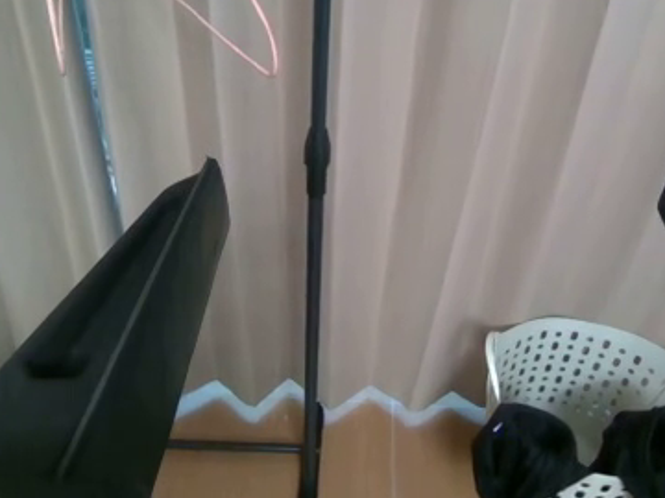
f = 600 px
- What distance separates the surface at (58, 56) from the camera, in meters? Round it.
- 0.91m
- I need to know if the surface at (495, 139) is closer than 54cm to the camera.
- No
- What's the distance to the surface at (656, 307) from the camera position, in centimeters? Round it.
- 120cm
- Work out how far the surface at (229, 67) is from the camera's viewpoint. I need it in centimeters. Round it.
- 92cm
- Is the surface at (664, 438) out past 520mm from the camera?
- Yes
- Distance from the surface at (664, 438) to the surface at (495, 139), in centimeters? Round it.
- 59cm
